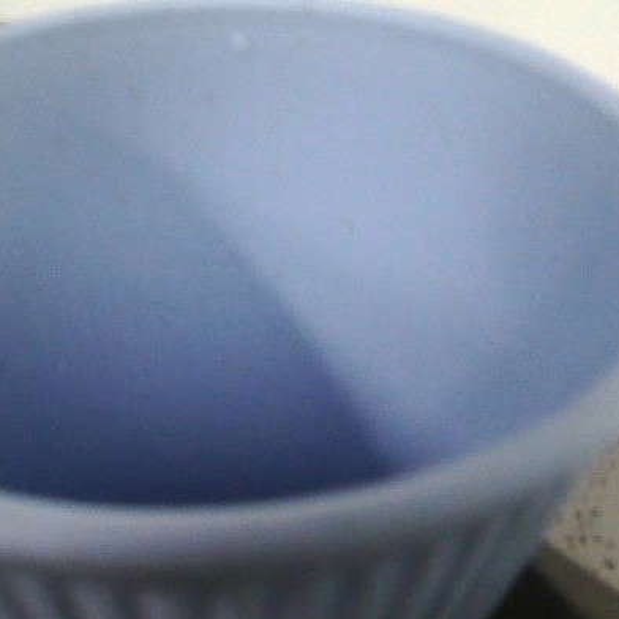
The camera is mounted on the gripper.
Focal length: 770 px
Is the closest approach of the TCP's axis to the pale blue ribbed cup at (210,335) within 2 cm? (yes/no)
no

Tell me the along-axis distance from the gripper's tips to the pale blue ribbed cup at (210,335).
1.8 cm or so.

